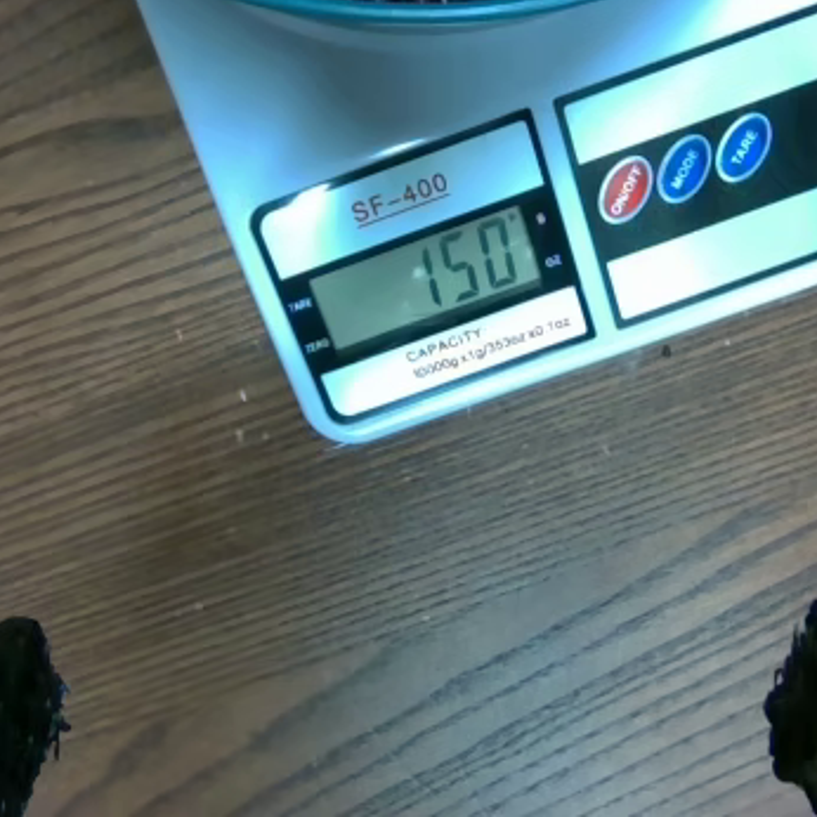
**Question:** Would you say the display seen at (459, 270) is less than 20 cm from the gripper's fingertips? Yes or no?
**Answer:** Yes.

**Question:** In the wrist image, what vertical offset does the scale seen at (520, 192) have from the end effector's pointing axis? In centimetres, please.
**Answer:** 3.6 up

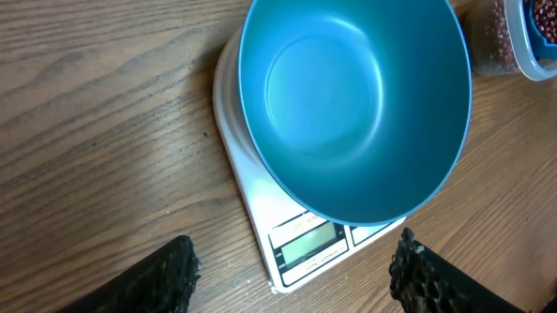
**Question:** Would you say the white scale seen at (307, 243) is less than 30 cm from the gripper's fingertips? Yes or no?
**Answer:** Yes.

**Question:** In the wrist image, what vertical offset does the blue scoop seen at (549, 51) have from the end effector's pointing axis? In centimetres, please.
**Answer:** 2.1 up

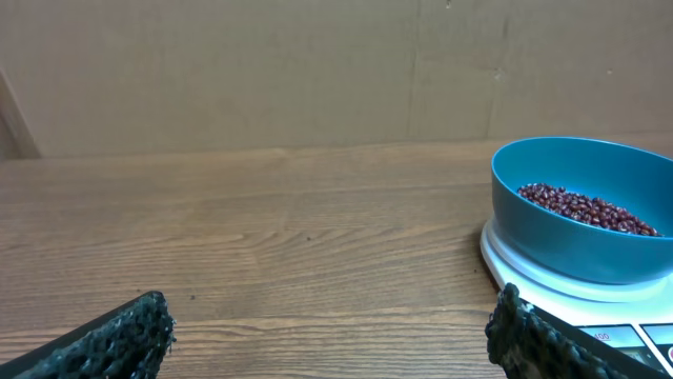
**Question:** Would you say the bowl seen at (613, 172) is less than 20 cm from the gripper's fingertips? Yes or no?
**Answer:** No.

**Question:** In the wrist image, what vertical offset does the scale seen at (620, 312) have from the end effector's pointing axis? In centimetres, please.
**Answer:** 12.9 down

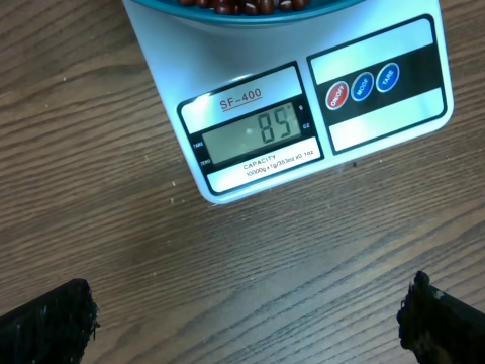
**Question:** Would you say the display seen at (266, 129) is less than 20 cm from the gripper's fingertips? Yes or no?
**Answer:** Yes.

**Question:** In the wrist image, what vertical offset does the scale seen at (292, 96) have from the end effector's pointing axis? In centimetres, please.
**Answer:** 3.6 up

